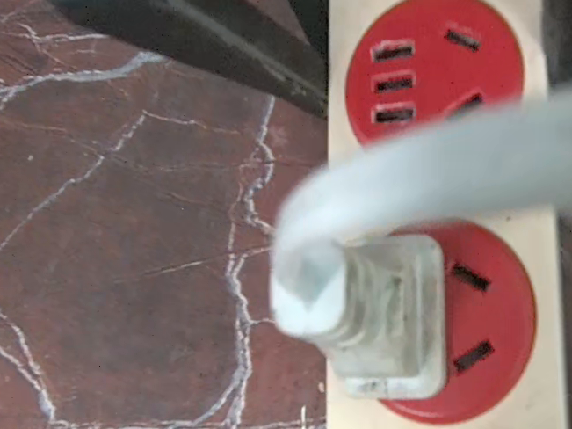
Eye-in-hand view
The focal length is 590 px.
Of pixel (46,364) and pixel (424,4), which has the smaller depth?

pixel (424,4)

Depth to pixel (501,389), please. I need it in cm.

about 9.8 cm

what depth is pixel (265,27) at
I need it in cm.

about 11.9 cm

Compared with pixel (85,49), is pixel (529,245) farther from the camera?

nope

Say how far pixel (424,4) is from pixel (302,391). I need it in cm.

about 8.8 cm

